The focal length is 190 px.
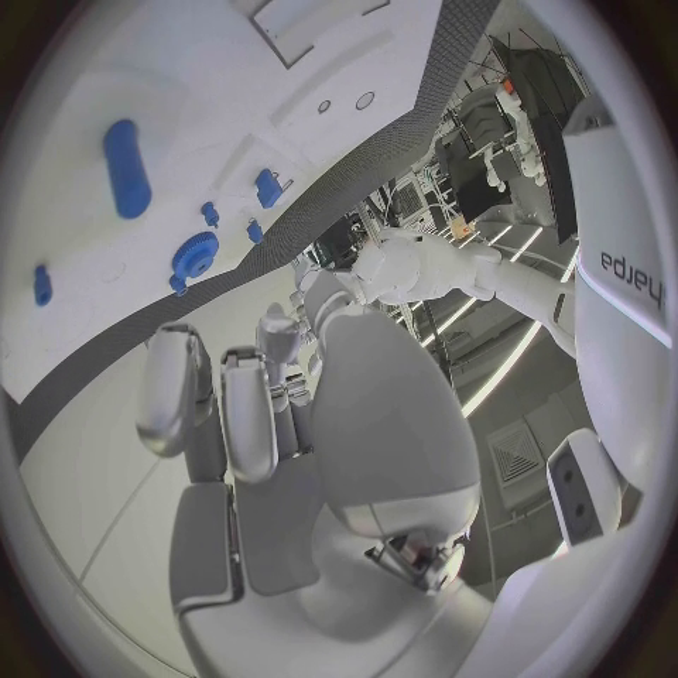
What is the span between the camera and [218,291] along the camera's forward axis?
41.2 centimetres

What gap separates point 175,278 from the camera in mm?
192

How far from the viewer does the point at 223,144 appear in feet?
0.33

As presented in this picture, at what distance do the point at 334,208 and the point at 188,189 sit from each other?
430mm

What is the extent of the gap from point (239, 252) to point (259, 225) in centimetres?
6.6

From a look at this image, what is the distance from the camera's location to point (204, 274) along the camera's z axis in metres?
0.27

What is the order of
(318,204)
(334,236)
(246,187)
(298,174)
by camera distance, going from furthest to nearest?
(334,236)
(318,204)
(298,174)
(246,187)

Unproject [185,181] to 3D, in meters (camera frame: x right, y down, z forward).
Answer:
(-0.111, -0.096, 0.100)

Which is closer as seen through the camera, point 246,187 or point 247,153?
point 247,153

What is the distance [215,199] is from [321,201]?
0.28 meters

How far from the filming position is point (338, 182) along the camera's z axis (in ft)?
1.08

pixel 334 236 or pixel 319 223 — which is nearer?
pixel 319 223

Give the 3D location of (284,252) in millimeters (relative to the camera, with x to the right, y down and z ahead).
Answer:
(-150, -220, 562)

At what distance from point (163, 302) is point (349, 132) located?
32.6cm

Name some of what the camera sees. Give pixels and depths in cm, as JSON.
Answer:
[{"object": "gear", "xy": [192, 257], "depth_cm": 17.8}]

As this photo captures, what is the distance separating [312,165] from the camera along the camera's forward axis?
20.8cm

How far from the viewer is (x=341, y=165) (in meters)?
0.27

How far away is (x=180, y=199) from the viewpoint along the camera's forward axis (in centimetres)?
11.0
